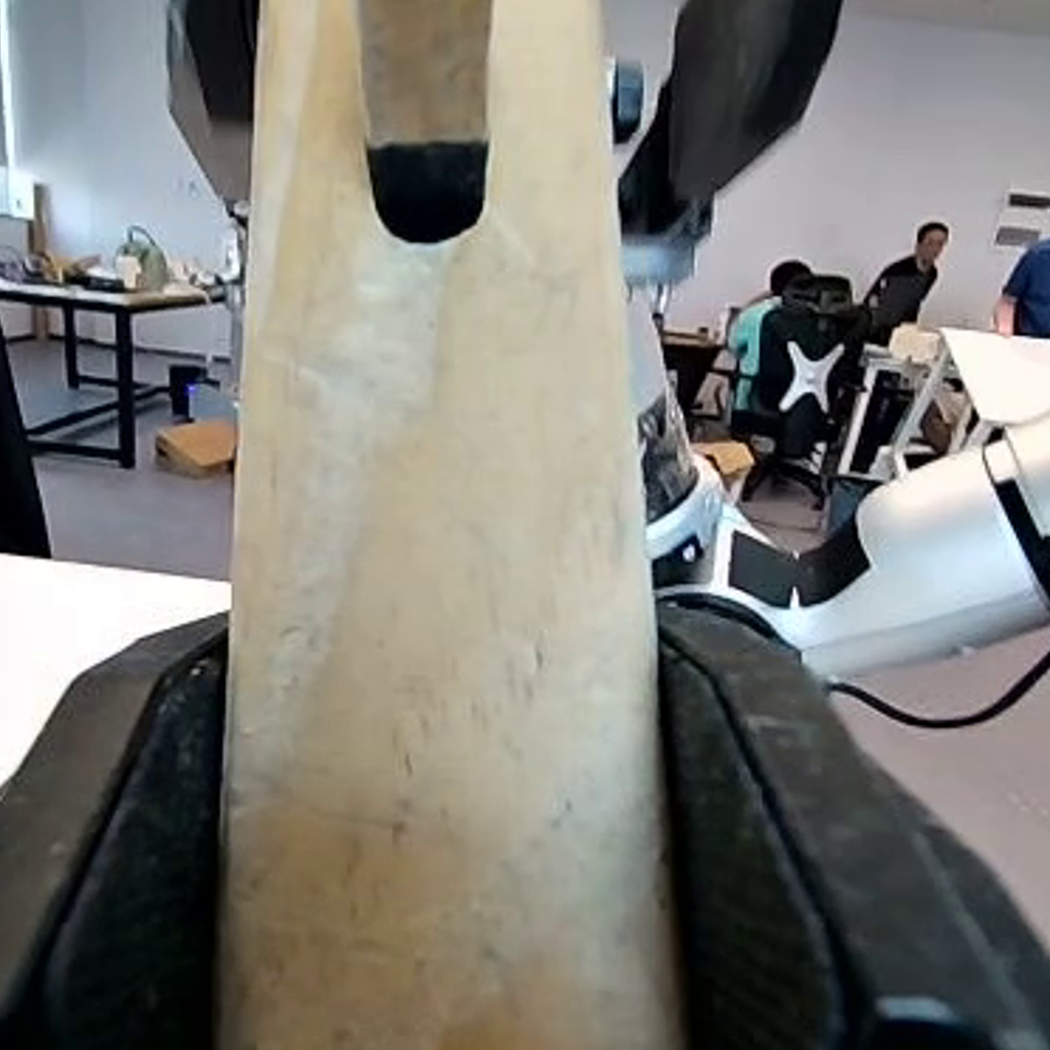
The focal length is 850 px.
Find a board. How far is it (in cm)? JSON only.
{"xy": [453, 994], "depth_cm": 6.8}
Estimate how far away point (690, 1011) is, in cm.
6.8
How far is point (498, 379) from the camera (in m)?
0.076
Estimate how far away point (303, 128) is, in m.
0.078
